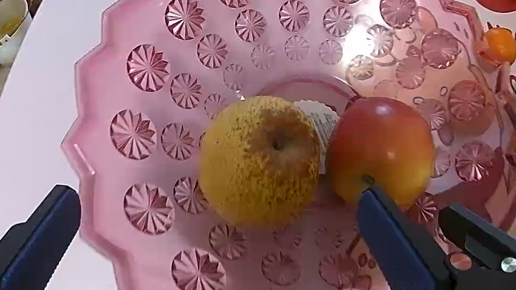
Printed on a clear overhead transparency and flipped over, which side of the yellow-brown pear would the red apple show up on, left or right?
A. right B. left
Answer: B
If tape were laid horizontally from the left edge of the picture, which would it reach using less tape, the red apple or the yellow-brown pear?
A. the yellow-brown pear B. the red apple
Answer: A
